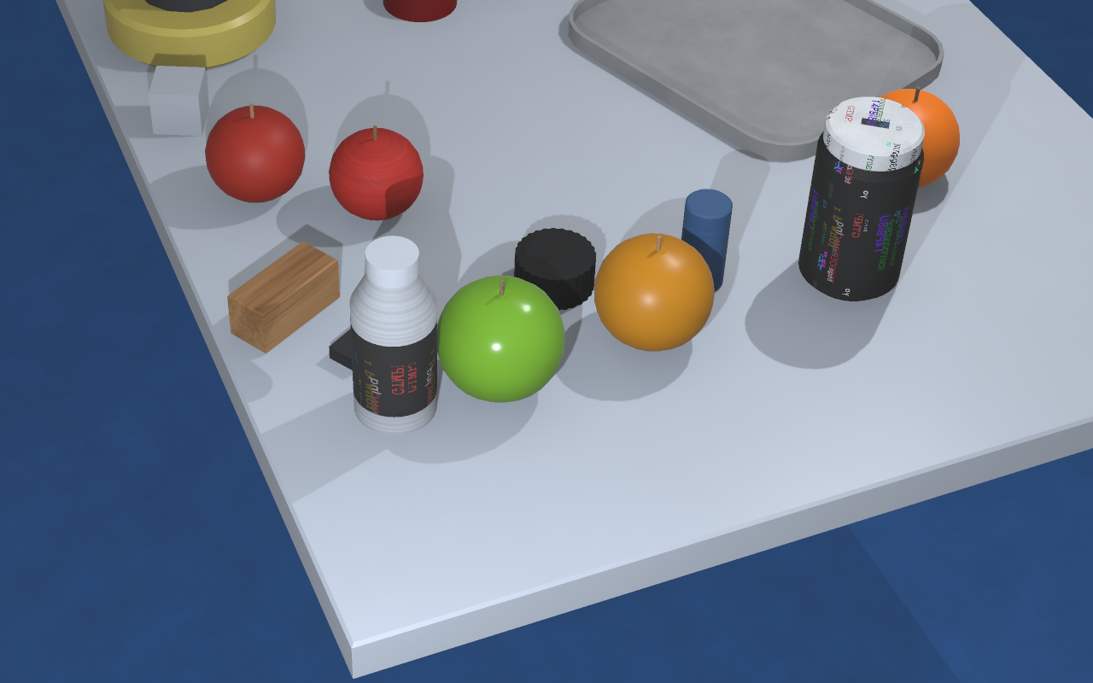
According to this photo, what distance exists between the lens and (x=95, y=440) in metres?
2.197

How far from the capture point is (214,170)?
50.22 inches

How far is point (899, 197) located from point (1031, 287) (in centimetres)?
13.6

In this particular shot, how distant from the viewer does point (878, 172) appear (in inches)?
46.46

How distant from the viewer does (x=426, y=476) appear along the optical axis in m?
1.126

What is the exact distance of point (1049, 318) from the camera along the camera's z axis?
1.247 m

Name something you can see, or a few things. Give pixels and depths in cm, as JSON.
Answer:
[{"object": "tray", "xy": [758, 61], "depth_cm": 144.4}, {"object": "block", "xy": [283, 296], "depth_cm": 118.7}]

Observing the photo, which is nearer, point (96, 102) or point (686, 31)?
point (686, 31)

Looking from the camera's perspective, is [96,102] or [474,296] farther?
[96,102]

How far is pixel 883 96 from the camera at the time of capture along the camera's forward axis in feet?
4.338

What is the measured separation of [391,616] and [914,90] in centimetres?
53.4

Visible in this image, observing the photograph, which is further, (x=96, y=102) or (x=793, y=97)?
(x=96, y=102)

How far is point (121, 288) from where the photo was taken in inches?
94.00

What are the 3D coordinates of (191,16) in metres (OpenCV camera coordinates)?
(-0.255, -0.234, 1.403)

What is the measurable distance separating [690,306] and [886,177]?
143mm

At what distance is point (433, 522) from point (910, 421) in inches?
11.70

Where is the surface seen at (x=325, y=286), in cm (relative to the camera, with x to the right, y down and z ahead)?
(-13.8, -3.4, 121.7)

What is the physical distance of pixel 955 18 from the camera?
1501 mm
